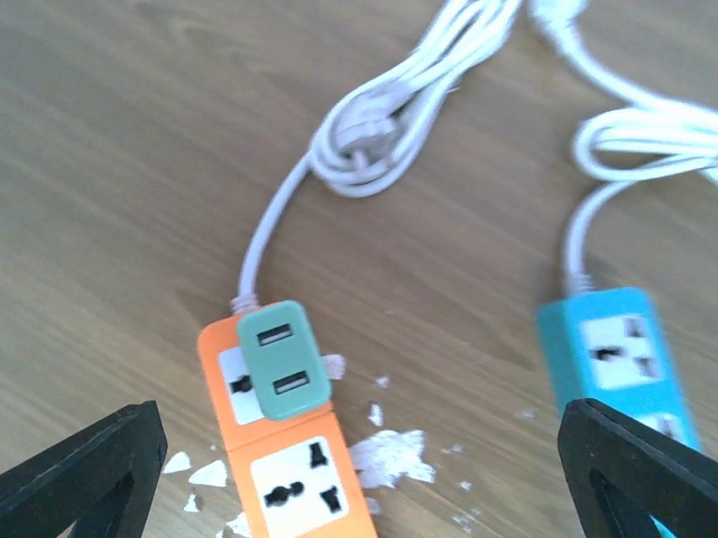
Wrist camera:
distance to pixel [424, 369] minus distance to the orange power strip @ [282, 472] - 1.9 in
measured distance the orange power strip @ [282, 472] to the green adapter @ [282, 361] - 2.4 in
depth of the green adapter @ [282, 361] - 6.2 in
depth at pixel [404, 112] - 10.2 in
viewer distance to pixel [696, 386] - 9.7 in
farther from lens, pixel [671, 25] or pixel [450, 460] - pixel [671, 25]
